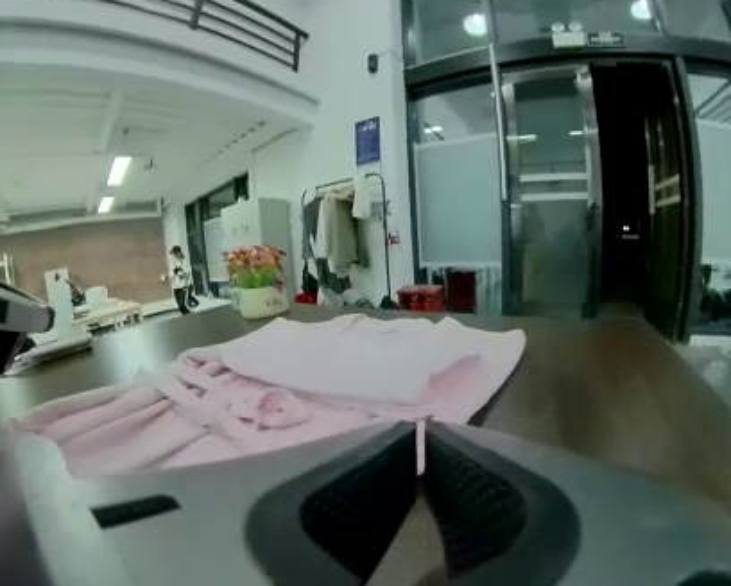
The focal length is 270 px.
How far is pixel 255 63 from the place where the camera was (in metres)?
2.081

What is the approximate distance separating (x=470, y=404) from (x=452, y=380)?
45 mm

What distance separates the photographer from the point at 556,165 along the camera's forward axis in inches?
69.53

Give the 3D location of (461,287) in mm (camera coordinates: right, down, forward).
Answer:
(962, -56, 2604)

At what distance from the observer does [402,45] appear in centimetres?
226.6

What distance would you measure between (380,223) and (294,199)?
131.3 centimetres

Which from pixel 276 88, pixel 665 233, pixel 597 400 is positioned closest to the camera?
pixel 597 400

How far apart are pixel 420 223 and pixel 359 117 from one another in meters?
1.249

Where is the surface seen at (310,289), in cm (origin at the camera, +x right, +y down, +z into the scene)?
(-58.3, -3.8, 291.2)

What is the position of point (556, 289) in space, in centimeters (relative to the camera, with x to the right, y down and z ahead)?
(164.1, -3.4, 197.4)

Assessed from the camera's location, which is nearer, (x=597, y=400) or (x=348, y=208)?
(x=597, y=400)

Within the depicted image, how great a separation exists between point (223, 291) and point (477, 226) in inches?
207.04

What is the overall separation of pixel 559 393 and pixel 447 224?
2494mm

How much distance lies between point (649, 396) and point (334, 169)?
3026 mm

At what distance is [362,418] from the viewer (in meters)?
0.233

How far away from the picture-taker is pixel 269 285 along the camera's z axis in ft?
2.331

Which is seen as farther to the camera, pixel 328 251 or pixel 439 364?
pixel 328 251

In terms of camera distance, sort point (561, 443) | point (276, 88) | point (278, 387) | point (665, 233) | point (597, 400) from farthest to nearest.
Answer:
point (276, 88)
point (665, 233)
point (278, 387)
point (597, 400)
point (561, 443)

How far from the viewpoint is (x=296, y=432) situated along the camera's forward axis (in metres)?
0.223

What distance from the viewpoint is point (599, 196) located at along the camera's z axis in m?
1.584

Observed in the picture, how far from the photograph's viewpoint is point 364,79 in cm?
235.2

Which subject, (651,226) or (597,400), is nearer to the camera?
(597,400)

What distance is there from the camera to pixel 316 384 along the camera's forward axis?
0.294 m
